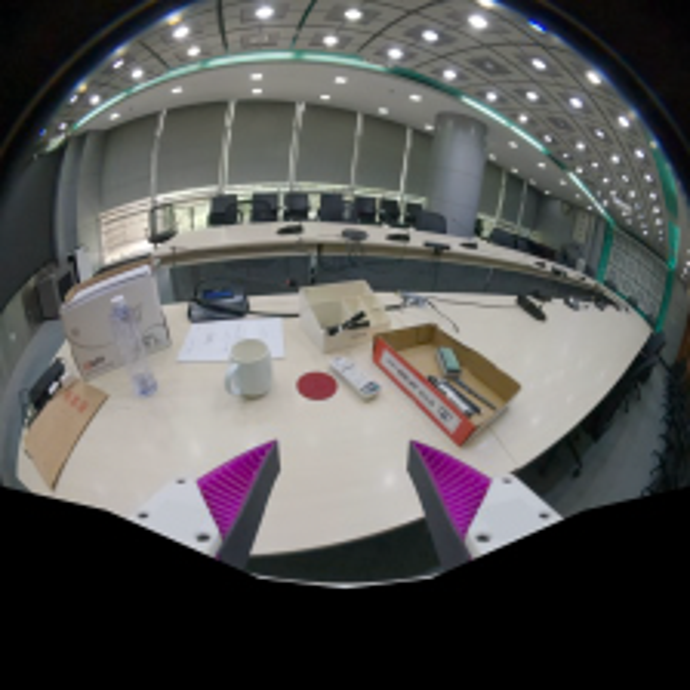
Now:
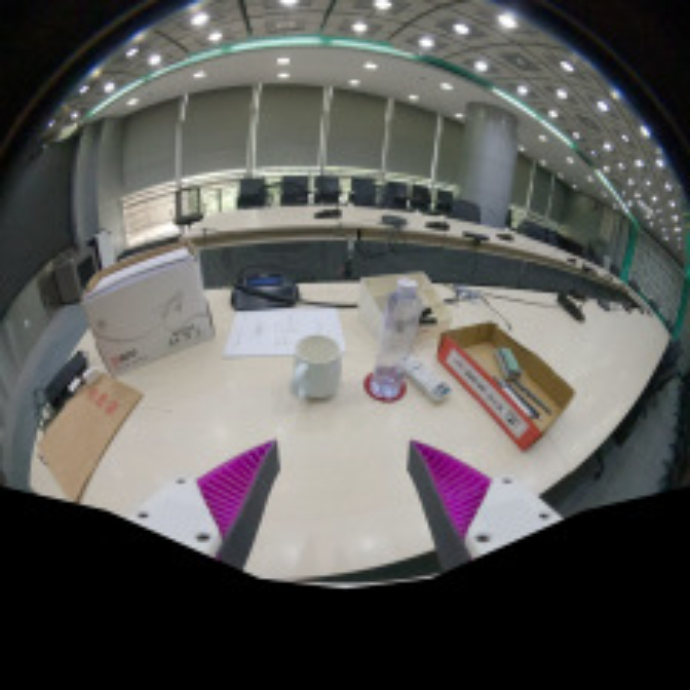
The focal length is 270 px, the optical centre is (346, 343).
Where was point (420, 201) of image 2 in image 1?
[387, 214]
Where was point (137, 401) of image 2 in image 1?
[103, 401]
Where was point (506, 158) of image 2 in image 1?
[475, 167]
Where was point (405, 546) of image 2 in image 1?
[324, 532]
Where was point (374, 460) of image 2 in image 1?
[298, 451]
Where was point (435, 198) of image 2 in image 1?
[404, 211]
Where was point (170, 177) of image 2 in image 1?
[146, 194]
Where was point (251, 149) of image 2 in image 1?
[223, 166]
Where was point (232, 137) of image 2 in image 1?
[205, 154]
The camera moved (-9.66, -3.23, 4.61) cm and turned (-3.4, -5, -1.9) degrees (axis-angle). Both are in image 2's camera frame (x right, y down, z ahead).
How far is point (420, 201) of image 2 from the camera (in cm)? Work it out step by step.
Match in image 1: (387, 214)
Lens distortion: too large to triangulate
Depth by eye: about 523.4 cm
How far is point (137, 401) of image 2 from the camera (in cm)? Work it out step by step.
Match in image 1: (103, 401)
Lens distortion: too large to triangulate
Depth by eye: about 42.9 cm
